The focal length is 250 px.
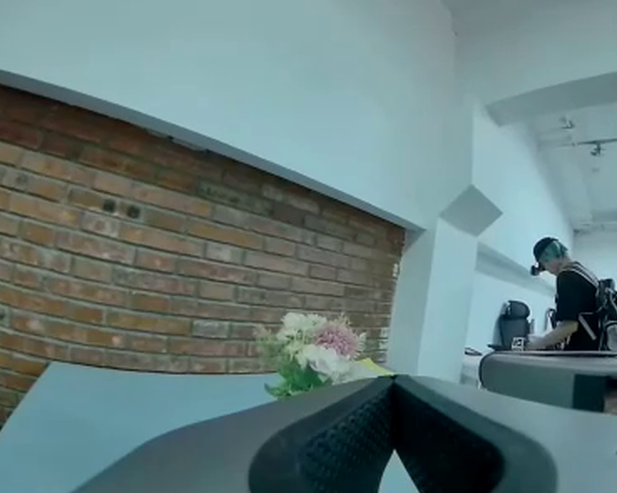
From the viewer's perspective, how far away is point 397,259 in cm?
116.8

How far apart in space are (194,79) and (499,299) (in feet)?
8.06

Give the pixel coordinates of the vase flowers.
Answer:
[315,351]

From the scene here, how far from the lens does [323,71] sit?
0.81 m

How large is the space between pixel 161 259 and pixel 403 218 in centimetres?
87.7

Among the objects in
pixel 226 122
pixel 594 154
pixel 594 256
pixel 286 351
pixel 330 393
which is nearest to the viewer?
pixel 330 393

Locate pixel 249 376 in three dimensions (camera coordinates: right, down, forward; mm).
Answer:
(-213, 430, 819)

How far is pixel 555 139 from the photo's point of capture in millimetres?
1788

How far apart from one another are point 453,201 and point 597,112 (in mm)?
2314

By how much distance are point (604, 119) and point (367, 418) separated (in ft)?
10.73

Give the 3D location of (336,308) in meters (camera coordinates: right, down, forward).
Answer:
(0.108, 0.250, 1.006)

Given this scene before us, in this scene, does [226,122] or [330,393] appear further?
[226,122]

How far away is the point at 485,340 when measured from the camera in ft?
5.37

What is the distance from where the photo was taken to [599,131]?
1349mm

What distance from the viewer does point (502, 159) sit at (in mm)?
1069

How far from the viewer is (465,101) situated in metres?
1.01

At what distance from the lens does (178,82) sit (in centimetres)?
61.2

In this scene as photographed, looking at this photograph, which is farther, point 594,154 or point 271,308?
point 594,154
